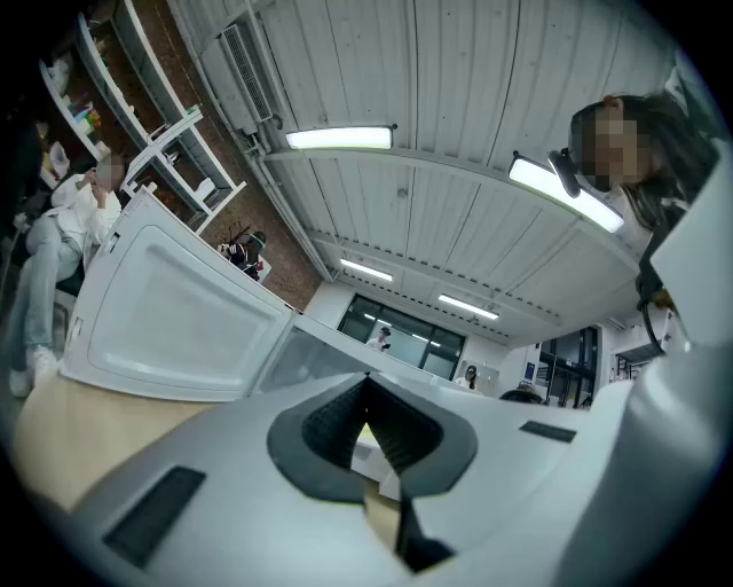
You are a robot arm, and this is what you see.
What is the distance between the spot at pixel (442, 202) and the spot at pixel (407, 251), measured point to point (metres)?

Roughly 1.241 metres.

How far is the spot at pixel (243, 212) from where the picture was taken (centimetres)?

Roughly 217.6 centimetres.

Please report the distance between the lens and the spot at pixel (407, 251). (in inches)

Roughly 120.9 inches.

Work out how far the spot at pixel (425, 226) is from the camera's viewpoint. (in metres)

Roughly 2.380 metres.

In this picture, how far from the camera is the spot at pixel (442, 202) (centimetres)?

Roughly 190.6 centimetres.

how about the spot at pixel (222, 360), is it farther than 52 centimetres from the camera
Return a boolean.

False

